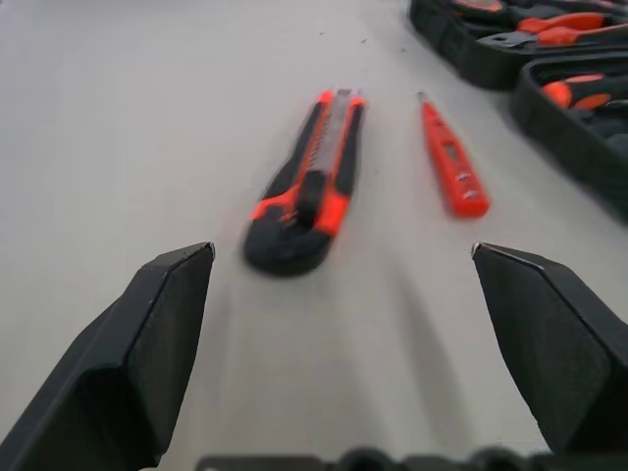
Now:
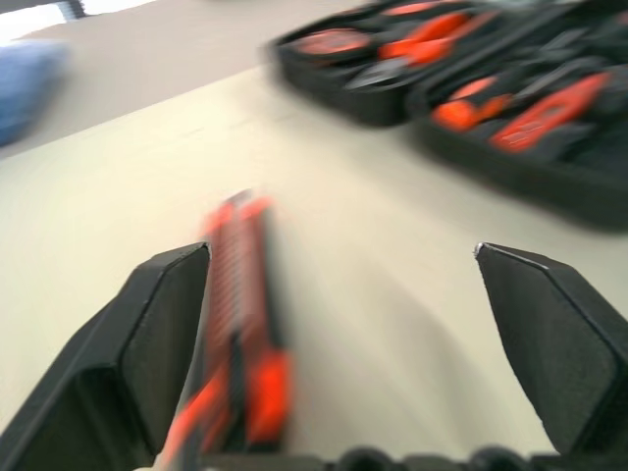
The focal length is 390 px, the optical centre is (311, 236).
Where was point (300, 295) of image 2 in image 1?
[370, 177]
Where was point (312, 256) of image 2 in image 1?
[389, 155]
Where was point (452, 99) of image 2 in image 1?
[561, 81]
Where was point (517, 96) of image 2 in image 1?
[620, 101]
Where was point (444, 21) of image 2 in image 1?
[581, 16]
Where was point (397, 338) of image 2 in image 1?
[435, 231]
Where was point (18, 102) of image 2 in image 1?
out of view
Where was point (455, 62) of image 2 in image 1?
[579, 53]
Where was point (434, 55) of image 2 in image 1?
[562, 41]
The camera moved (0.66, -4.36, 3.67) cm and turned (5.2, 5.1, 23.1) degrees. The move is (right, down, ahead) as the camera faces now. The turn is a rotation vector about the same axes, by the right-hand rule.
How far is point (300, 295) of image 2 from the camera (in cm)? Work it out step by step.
In image 1: (370, 177)
Lens distortion: small
With the camera's turn undone = (370, 177) rotated by (-5.2, -5.1, -23.1) degrees = (315, 201)
Disparity in y = 201 - 295 = -94 px
Pixels from centre = 201 - 236 = -35 px
Depth = (focal length * move down - pixels from centre * move ahead) / disparity = (390 * (-4.36) - (-35) * 3.67) / (-94) = (-1700.4 - (-128.45)) / (-94) = -1571.95 / (-94) = 16.7 cm
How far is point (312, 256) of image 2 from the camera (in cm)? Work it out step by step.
In image 1: (389, 155)
Lens distortion: small
With the camera's turn undone = (389, 155) rotated by (-5.2, -5.1, -23.1) degrees = (323, 175)
Disparity in y = 175 - 256 = -81 px
Pixels from centre = 175 - 236 = -61 px
Depth = (focal length * move down - pixels from centre * move ahead) / disparity = (390 * (-4.36) - (-61) * 3.67) / (-81) = (-1700.4 - (-223.87)) / (-81) = -1476.53 / (-81) = 18.2 cm
